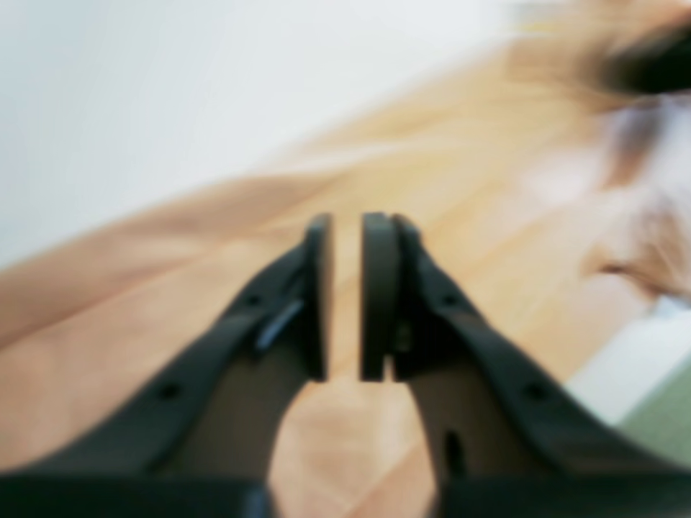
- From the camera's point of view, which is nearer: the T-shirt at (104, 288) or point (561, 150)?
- the T-shirt at (104, 288)
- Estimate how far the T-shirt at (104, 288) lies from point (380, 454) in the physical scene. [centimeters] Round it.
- 15 centimeters
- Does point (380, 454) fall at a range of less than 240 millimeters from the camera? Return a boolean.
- true
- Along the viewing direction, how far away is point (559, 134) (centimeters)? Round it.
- 26 centimeters
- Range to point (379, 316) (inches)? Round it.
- 4 inches
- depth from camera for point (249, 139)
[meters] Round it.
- 0.21 meters
